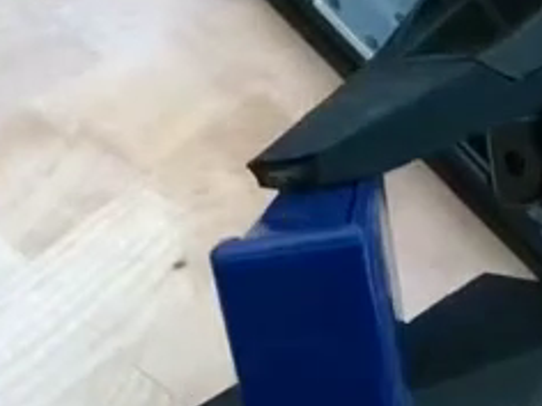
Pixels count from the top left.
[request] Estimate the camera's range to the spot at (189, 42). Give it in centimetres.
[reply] 38.1 centimetres
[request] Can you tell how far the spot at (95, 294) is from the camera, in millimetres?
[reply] 273 millimetres
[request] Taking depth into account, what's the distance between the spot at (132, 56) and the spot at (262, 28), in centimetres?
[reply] 9.6 centimetres
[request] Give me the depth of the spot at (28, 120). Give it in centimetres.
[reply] 30.2 centimetres
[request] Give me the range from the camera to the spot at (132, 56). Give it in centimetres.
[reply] 35.3 centimetres
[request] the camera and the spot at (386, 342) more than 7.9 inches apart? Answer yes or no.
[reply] no
